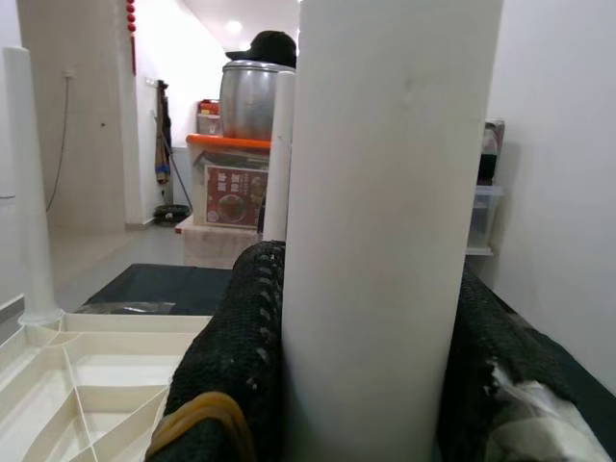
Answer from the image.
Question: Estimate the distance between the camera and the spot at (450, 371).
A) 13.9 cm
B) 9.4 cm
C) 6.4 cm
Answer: C)

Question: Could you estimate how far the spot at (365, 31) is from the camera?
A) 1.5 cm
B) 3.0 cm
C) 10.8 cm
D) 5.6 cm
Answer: D)

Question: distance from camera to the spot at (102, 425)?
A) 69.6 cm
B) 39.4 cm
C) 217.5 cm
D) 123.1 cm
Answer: B)

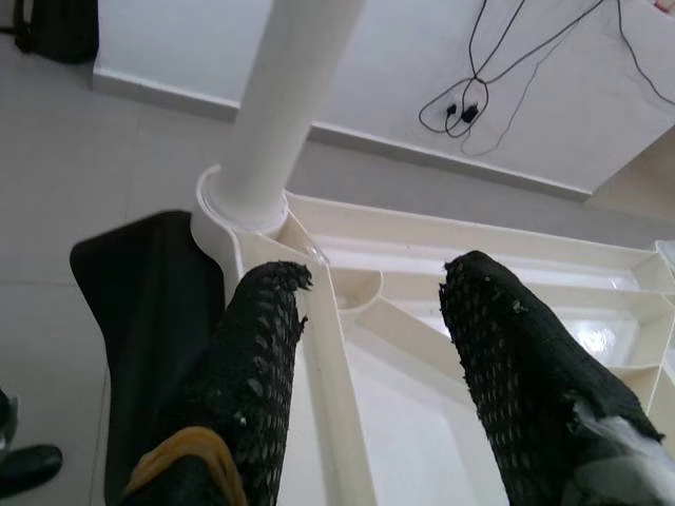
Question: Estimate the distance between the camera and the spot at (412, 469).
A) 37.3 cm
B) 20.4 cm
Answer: B)

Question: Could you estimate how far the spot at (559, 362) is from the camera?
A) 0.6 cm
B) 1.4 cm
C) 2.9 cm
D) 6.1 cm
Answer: D)

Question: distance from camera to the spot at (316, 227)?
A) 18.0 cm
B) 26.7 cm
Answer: B)

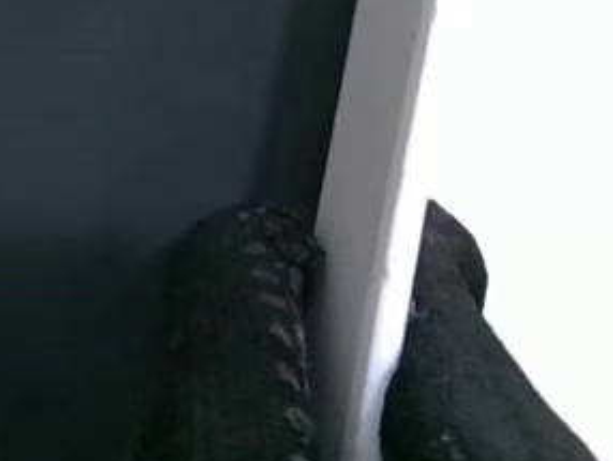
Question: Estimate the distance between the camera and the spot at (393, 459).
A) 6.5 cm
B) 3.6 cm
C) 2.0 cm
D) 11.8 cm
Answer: A)

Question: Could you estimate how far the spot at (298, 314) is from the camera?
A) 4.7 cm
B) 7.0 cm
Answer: B)

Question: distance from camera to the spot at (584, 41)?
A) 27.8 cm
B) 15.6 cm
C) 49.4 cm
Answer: B)

